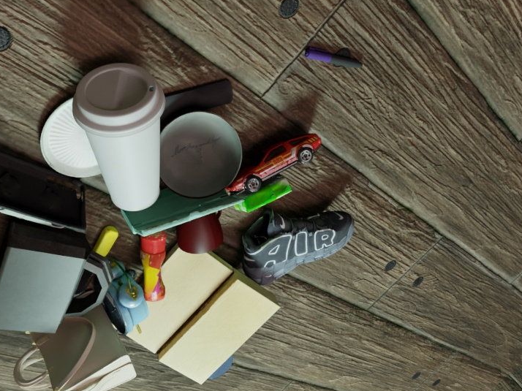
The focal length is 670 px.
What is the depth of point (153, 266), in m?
1.232
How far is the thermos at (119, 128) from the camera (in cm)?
101.2
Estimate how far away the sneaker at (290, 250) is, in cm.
136.5
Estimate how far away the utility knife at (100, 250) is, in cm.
123.4
